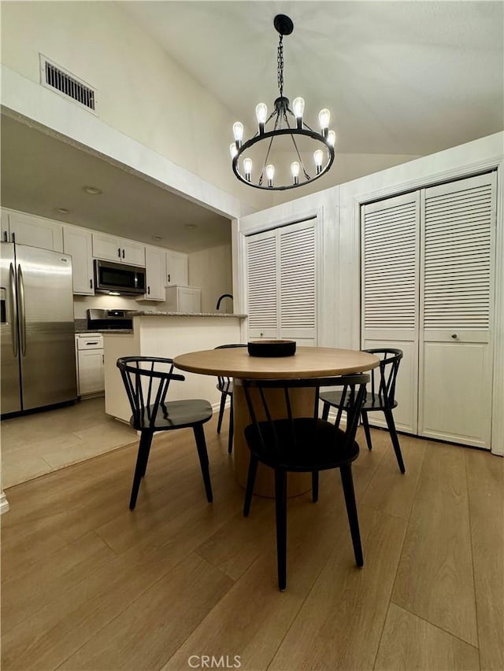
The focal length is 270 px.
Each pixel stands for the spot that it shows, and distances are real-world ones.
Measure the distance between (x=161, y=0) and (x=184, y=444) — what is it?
137 inches

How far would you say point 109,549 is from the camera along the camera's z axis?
119 centimetres

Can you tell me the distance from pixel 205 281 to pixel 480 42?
4261 millimetres

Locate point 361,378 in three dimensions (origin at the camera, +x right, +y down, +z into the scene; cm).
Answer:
(39, 15, 97)

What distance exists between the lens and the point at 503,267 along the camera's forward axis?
1.91m

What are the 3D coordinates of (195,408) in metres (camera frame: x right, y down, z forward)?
(-0.34, 0.44, 1.64)

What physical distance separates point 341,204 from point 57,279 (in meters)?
3.29

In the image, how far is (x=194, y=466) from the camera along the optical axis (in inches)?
74.2

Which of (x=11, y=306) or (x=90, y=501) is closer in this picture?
(x=90, y=501)

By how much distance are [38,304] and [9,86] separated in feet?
6.83

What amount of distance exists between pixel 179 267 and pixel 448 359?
15.2 ft

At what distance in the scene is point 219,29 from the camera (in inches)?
87.7

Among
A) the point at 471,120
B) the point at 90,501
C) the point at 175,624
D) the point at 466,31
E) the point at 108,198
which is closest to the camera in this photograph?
the point at 175,624

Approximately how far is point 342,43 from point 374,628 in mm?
3451

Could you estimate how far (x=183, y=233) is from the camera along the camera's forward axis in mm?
4324

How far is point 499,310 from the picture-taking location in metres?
1.94

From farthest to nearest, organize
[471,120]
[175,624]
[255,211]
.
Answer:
[255,211] → [471,120] → [175,624]

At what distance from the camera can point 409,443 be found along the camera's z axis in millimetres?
2199

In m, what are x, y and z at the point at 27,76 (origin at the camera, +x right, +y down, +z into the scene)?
(-1.44, -1.66, 1.75)

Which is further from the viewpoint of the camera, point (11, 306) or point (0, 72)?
point (11, 306)

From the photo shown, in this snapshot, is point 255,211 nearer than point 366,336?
No

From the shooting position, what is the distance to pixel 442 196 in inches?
83.7

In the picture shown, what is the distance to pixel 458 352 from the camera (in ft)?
6.93
